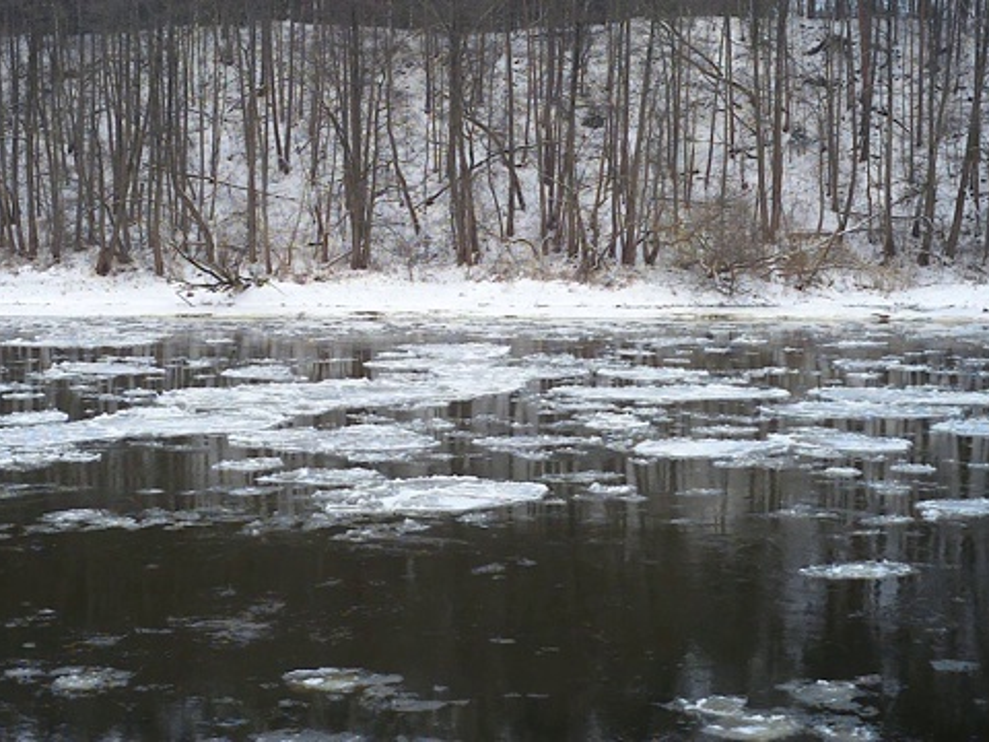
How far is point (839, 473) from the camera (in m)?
11.352
